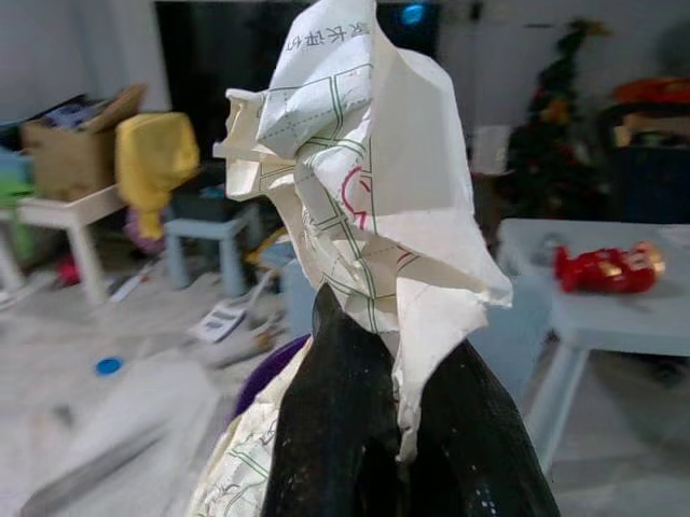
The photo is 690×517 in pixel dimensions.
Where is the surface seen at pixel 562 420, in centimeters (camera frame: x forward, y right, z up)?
(87.0, 42.8, -32.7)

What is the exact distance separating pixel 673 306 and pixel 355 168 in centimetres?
100.0

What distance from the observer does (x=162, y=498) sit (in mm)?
925

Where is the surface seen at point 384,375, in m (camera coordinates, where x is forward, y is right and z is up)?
(0.063, 0.005, -0.017)

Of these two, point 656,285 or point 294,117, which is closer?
point 294,117

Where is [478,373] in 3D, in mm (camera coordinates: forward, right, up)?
(62, 19, -17)

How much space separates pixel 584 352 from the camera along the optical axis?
81.8 centimetres

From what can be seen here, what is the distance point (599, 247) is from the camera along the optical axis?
3.368 ft

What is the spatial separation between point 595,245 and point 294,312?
0.773m

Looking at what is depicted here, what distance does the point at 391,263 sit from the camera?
66 millimetres

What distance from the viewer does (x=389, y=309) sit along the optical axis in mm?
68

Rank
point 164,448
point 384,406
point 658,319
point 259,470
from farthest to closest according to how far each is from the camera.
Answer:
point 164,448
point 658,319
point 259,470
point 384,406

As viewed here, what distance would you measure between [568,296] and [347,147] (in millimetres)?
906

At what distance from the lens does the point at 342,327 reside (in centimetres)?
6.8

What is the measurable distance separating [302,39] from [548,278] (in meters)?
0.941

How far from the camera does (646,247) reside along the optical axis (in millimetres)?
852

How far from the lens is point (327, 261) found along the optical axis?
0.233 feet

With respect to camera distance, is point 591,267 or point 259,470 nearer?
point 259,470

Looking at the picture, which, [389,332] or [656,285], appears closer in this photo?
[389,332]

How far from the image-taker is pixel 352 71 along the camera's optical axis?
0.227 feet

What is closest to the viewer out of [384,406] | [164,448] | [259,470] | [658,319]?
[384,406]

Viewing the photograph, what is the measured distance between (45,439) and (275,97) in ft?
4.243
